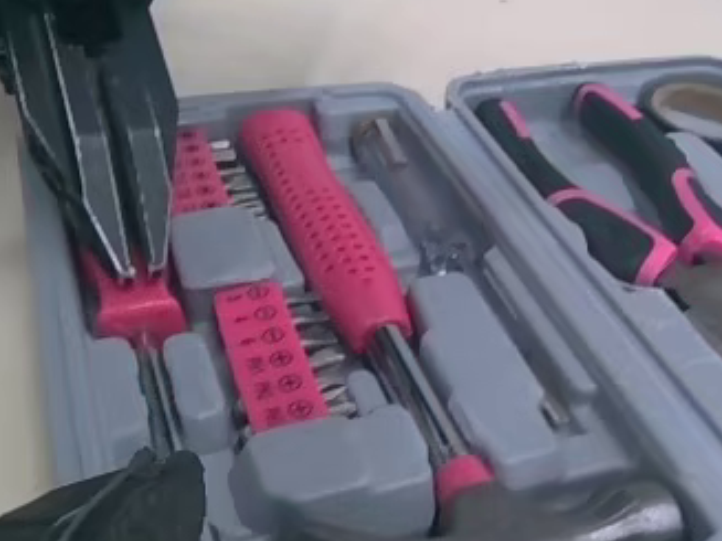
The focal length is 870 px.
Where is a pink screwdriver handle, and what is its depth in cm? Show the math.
Position in the image: (336, 246)
Edges: (289, 245), (359, 210)
Size in pixels = √((359 - 289)² + (245 - 210)²) = 78 px
True size ≈ 2.1 cm
Distance from the camera = focal length × true size / size in pixels = 870 × 2.1 / 78 = 23.4 cm
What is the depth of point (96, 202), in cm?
19.1
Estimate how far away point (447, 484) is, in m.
0.17
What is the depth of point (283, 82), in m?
0.32
